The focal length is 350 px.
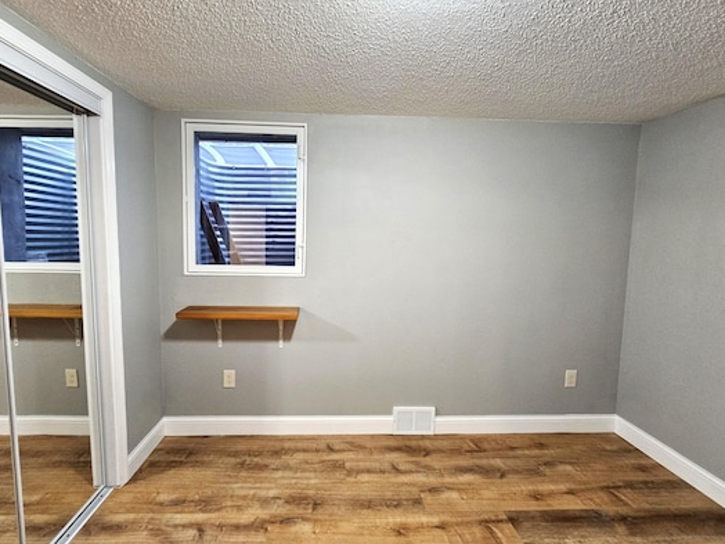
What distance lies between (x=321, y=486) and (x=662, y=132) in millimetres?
3101

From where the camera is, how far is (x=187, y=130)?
7.34 ft

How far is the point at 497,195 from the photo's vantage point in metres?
2.52

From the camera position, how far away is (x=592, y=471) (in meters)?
2.32

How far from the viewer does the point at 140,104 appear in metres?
2.04

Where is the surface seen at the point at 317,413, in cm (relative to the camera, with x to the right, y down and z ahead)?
(-34, 103, 254)

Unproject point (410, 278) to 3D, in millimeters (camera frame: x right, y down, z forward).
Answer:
(324, 48, 2525)

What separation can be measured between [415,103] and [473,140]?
57cm

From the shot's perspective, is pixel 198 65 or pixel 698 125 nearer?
pixel 198 65

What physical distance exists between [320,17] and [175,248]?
1.72 metres

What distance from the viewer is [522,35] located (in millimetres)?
1417

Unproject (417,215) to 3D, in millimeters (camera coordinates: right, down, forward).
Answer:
(367, -398, 2483)

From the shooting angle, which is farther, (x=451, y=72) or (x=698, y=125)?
(x=698, y=125)

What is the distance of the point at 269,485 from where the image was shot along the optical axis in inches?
78.4

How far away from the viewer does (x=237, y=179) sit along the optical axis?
234cm

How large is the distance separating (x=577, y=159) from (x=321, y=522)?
277cm

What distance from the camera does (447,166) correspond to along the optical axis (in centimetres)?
247

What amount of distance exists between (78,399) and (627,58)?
10.2 feet

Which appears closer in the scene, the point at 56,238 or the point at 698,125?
the point at 56,238

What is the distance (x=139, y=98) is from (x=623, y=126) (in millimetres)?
3194

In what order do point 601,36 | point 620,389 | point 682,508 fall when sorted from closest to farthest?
point 601,36 → point 682,508 → point 620,389

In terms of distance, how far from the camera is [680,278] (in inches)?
91.4

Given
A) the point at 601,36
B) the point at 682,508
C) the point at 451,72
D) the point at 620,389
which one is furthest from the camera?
the point at 620,389
